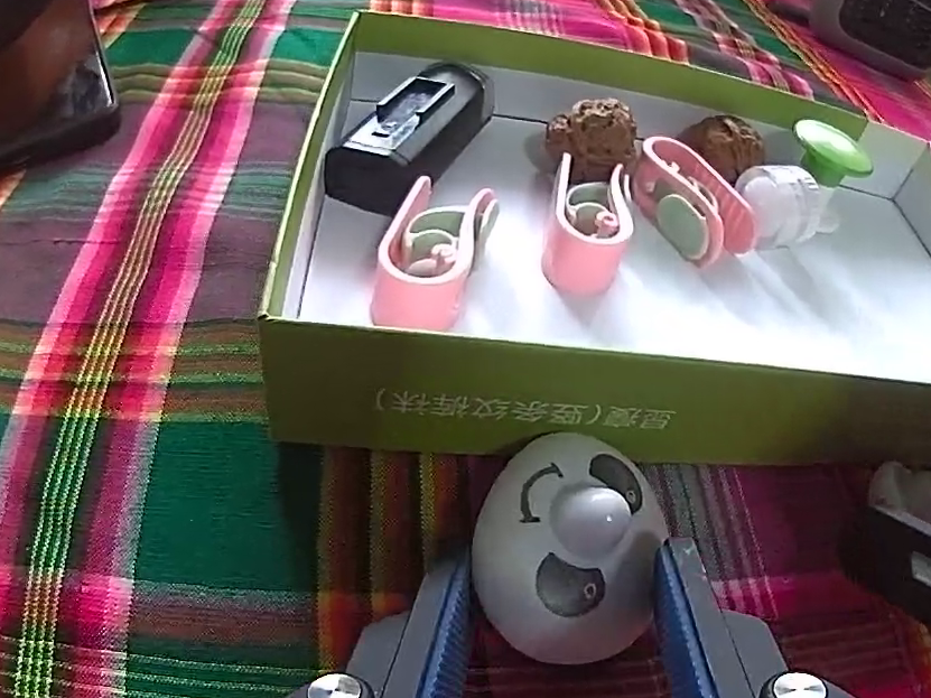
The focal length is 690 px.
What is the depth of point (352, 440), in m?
0.133
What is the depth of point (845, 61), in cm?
43.0
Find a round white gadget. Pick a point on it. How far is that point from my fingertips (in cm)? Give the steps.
Where the fingertips would meet: at (561, 563), depth ≈ 13.1 cm
Round white gadget: at (571, 530), depth ≈ 11.4 cm
Ahead = object depth - fingertip depth = 11.4 - 13.1 = -1.7 cm
Right of the fingertips ≈ 0.2 cm
Down from the fingertips ≈ -1.0 cm
Straight-line distance = √(ahead² + right² + down²) = √((-1.7)² + 0.2² + (-1.0)²) = 2.0 cm
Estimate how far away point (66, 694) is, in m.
0.091
